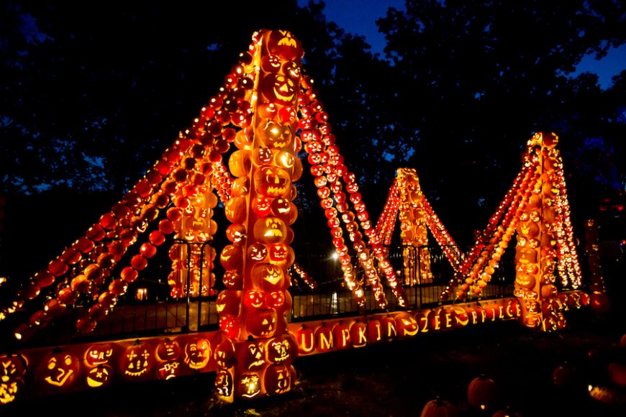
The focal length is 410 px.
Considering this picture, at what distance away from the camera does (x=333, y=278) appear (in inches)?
468

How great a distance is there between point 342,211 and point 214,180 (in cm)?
352

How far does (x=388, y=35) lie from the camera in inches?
767

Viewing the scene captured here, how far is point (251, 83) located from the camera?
538 centimetres

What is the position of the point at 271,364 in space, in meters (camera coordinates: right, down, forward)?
(-0.51, 1.92, 5.00)

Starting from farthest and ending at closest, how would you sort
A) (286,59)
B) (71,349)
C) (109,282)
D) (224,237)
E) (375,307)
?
(224,237)
(109,282)
(375,307)
(286,59)
(71,349)

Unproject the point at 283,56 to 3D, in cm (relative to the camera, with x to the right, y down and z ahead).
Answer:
(-39, -202, 540)

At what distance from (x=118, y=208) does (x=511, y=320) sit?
25.7 feet

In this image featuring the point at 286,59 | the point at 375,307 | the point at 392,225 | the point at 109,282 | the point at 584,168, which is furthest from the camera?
the point at 584,168

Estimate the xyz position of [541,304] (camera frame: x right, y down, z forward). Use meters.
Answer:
(4.69, 1.97, 8.37)

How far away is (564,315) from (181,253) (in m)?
8.53

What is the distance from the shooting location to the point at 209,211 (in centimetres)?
870

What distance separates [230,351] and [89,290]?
1.74 meters

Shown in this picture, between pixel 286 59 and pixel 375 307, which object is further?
pixel 375 307

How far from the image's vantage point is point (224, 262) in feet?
16.5

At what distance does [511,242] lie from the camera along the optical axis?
54.9ft

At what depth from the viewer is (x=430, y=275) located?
40.6 feet

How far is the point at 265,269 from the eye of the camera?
16.1 feet

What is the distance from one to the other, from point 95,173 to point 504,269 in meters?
14.1

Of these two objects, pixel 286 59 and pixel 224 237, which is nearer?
pixel 286 59

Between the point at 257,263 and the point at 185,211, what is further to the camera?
the point at 185,211

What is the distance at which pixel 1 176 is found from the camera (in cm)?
1313

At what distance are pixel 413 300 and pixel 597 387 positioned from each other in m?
3.92
